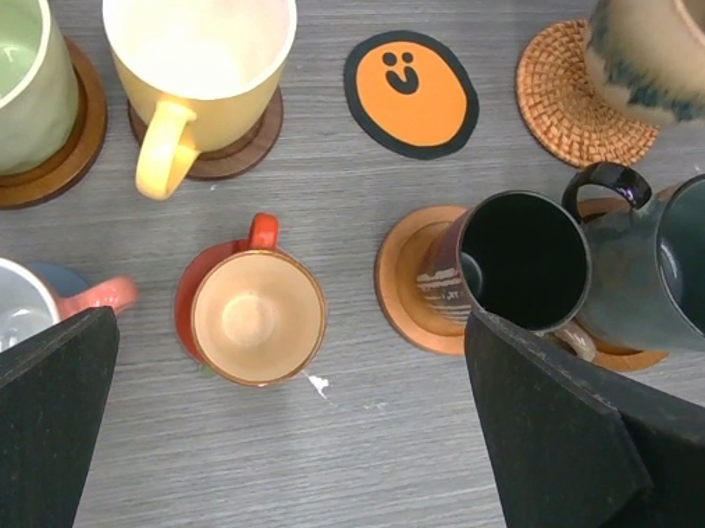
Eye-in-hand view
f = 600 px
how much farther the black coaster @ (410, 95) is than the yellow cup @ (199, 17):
95 mm
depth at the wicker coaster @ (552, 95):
404 mm
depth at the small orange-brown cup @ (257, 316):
282 mm
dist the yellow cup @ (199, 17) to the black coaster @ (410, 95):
147 mm
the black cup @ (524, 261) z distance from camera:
327 mm
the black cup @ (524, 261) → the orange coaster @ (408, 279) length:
65 mm
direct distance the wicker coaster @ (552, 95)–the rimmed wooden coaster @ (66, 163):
307 mm
